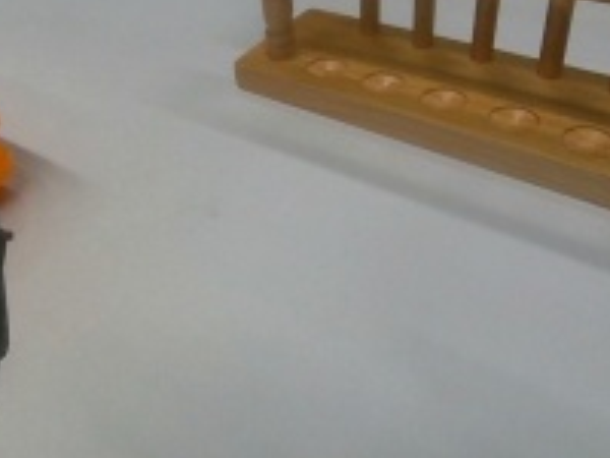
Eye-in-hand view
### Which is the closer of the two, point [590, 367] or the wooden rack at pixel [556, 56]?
point [590, 367]

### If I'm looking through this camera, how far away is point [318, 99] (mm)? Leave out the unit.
306

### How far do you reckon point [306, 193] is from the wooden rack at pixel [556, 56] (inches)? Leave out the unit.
4.8

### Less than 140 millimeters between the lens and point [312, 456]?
Nope.

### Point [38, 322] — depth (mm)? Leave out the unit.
230

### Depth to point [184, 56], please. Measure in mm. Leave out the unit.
362

